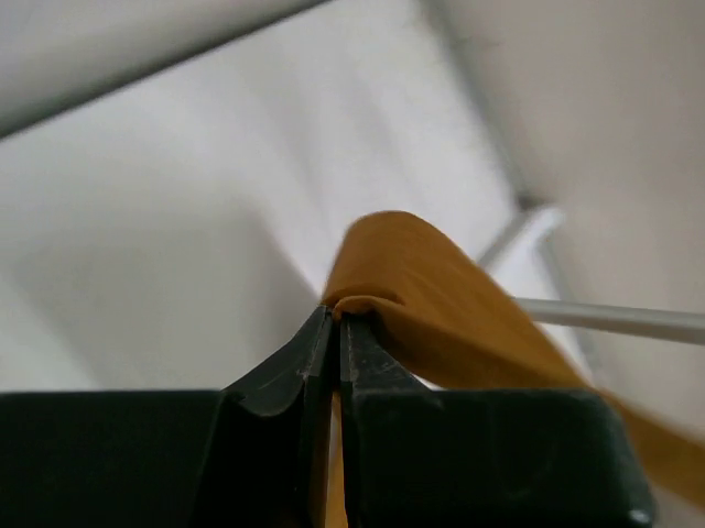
[INFO] sensor-to-point (486,243) distance (inches): 22.0
[INFO] closest to lens, point (42,377) or point (422,146): point (42,377)
[INFO] measured depth of point (86,118) (inches): 12.8
[INFO] farther from lens, point (289,29) or point (106,257): point (289,29)
[INFO] lens-to-point (273,195) distance (inches): 16.0
